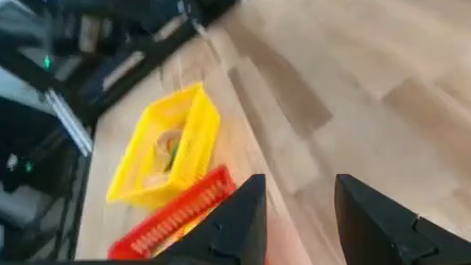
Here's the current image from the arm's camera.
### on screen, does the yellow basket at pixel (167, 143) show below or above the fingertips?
Above

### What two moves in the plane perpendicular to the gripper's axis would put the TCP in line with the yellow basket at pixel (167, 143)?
Left 0.16 metres, then down 0.13 metres

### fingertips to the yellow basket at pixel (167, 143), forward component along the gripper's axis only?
0.35 metres

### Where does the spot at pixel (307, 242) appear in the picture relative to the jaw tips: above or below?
Below

